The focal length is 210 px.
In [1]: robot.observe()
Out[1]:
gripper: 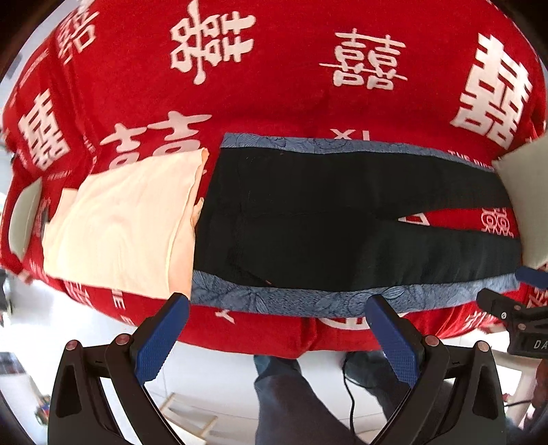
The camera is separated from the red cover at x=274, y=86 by 14.1 inches.
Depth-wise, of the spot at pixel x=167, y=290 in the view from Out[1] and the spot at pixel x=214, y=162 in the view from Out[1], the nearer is the spot at pixel x=167, y=290 in the view from Out[1].
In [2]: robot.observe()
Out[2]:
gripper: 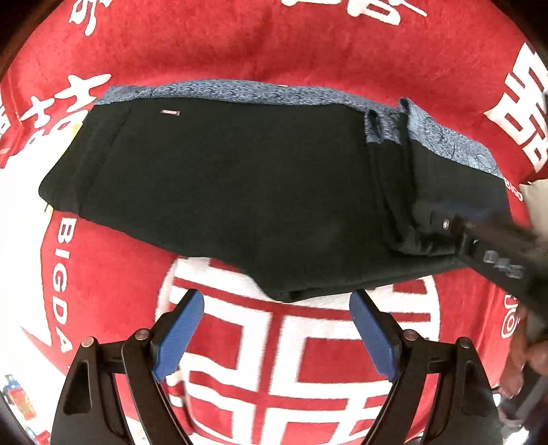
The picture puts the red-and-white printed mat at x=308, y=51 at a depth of 7.6 inches.
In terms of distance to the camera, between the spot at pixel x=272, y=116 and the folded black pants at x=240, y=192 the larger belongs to the spot at pixel x=272, y=116.
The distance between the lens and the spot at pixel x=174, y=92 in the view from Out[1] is 13.7 inches.
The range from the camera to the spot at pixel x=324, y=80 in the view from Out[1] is 13.3 inches.
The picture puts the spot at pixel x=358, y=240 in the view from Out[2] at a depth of 5.9 inches.
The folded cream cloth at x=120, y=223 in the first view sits 15.0 inches from the camera.
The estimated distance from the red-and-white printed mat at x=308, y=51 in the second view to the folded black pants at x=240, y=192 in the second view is 8.3 inches.
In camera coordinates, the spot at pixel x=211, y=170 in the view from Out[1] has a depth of 15.8 inches.
